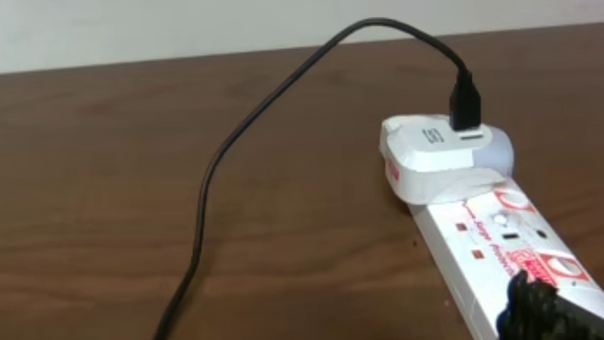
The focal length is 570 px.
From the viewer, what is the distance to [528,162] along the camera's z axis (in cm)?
43.0

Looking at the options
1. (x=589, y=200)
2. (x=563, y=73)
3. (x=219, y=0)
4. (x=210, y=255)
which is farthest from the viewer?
(x=219, y=0)

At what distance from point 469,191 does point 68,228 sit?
262 millimetres

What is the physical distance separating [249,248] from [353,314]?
0.08 m

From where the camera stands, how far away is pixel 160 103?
0.52 metres

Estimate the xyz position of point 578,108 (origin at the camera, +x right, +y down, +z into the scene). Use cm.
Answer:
(21.8, -5.0, 48.9)

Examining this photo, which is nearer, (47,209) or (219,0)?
(47,209)

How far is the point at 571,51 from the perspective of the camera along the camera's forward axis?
58.1 centimetres

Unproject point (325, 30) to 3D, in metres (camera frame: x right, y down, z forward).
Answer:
(0.024, -0.153, 0.619)

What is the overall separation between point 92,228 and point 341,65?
1.010ft

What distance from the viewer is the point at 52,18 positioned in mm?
561

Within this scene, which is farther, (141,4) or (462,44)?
(462,44)

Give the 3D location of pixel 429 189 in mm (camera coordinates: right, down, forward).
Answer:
(73, 11, 348)

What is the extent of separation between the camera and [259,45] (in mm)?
617

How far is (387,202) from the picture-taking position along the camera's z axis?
0.39 meters

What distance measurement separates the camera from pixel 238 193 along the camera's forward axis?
0.41m

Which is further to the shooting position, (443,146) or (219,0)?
(219,0)

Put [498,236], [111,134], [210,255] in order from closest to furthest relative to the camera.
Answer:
[498,236], [210,255], [111,134]

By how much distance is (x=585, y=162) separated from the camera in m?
0.43

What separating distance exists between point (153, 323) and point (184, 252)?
0.189ft

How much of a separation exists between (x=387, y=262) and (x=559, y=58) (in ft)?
1.09

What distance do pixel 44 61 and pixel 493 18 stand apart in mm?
495

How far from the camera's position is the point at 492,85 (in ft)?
1.73
